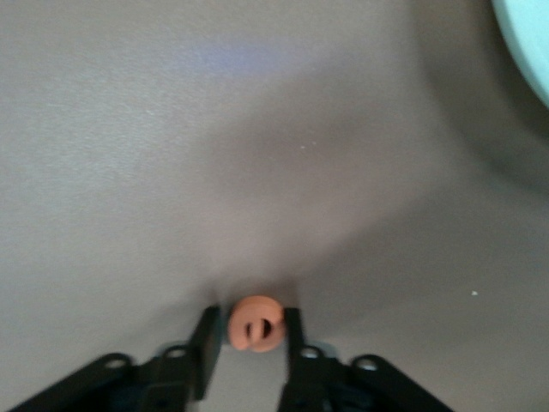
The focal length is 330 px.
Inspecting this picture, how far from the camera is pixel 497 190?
0.142m

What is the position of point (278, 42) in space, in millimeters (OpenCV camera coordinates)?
(1, -64, 129)

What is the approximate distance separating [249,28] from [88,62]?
0.214ft

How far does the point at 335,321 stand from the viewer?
0.158 m

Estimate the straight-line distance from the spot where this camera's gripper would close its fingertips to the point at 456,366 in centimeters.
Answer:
10.3

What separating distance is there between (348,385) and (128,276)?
0.106 m

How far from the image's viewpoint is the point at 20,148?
139 millimetres

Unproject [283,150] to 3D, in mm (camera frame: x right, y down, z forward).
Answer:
(3, -24, 139)

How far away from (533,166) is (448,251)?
0.049 meters

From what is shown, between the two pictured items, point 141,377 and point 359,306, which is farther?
point 359,306

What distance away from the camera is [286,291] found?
0.154 metres

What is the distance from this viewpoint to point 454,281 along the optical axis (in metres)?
0.153

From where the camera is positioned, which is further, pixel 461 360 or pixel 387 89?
pixel 461 360

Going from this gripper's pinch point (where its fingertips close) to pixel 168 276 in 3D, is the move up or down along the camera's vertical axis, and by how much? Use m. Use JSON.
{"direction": "up", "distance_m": 0.028}

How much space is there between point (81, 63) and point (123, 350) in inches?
5.20

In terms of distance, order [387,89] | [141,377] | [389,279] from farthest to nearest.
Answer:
[389,279], [387,89], [141,377]

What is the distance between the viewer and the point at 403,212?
145mm

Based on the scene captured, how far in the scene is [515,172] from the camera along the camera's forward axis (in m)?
0.140

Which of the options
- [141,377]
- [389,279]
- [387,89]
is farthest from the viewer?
[389,279]

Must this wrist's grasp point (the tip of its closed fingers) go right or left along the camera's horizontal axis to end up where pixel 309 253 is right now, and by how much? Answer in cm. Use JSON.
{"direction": "right", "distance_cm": 2.5}

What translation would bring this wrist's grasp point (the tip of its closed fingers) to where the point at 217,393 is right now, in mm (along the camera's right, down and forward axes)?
(-19, 35, 4)

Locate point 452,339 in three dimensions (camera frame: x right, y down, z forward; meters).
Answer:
(0.086, 0.065, 0.161)

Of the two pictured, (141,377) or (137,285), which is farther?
(137,285)

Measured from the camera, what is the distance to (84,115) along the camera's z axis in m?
0.136

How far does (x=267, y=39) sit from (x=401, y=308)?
133 millimetres

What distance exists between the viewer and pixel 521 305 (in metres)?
0.156
